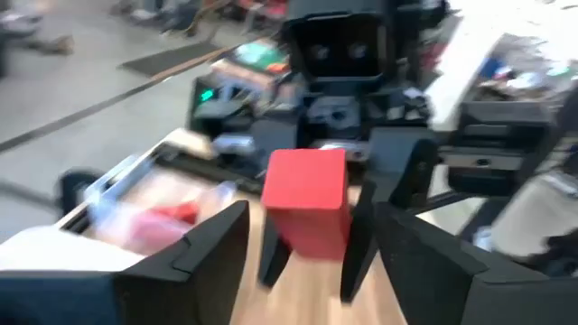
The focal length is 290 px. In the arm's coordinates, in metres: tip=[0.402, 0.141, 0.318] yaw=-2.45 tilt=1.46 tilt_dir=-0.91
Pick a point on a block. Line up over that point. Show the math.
Block: at (306, 193)
Spot straight below the gripper: below the image
Offset right in the image ≈ -0.007 m
Offset up in the image ≈ 0.004 m
Image right, in the arm's axes = (cos(yaw), sin(yaw)) = (cos(-2.45), sin(-2.45)) = (-0.770, -0.638)
Image up, in the arm's axes = (-sin(yaw), cos(yaw)) = (0.638, -0.770)
Move = offset right · image right + offset up · image up = -0.007 · (-0.770, -0.638) + 0.004 · (0.638, -0.770) = (0.008, 0.001) m
Goal = tip + move = (0.402, 0.141) + (0.008, 0.001) = (0.410, 0.142) m
Distance to move = √(0.008² + 0.001²) = 0.008 m
Lined up already (within 0.02 m)? 0.008 < 0.02, so yes
